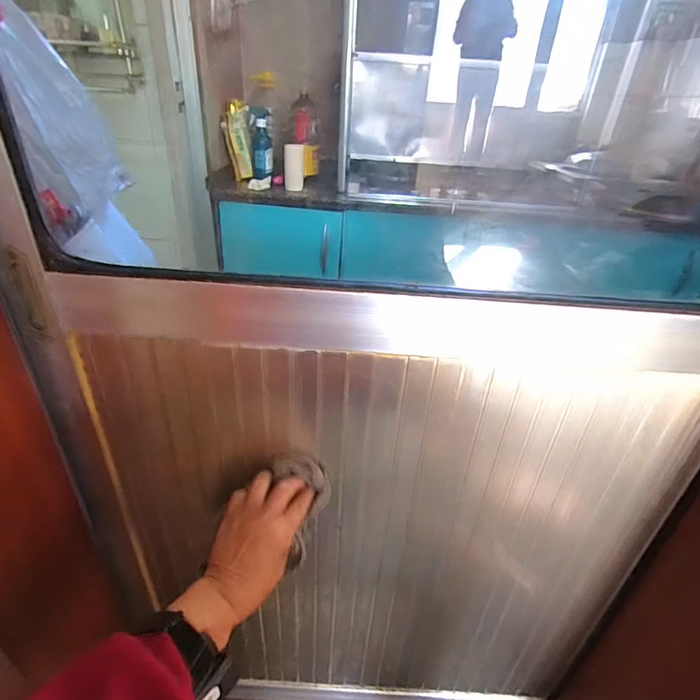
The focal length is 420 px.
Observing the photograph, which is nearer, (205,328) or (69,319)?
(69,319)

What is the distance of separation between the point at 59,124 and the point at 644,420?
0.735 meters

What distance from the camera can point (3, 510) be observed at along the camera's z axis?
382 millimetres

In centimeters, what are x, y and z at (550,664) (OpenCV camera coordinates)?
(34.4, 53.9, 72.1)

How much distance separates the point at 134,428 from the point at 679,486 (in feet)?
2.074

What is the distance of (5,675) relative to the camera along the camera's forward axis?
1.360ft

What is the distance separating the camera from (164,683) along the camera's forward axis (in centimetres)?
29.9

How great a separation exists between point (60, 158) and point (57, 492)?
14.55 inches

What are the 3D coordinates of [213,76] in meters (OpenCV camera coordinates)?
(-0.411, -0.825, 1.271)

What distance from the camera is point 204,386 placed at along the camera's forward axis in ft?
1.463

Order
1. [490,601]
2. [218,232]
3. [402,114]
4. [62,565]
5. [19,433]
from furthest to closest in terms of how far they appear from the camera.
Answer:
[402,114], [218,232], [490,601], [62,565], [19,433]

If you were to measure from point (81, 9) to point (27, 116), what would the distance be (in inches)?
62.71

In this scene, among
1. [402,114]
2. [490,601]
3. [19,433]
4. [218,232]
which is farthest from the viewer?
[402,114]

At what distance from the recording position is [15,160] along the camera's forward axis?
34.2 cm

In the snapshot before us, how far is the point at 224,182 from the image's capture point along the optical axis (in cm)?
135.8

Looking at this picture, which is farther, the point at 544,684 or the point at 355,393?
the point at 544,684

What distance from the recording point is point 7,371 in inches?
15.23

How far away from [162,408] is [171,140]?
1152 millimetres

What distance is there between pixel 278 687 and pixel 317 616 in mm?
231

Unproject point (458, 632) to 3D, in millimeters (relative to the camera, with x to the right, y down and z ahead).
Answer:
(174, 453, 675)

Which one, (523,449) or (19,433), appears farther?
(523,449)

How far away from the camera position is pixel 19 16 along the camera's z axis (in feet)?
1.434

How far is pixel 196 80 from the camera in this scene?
1.193 m
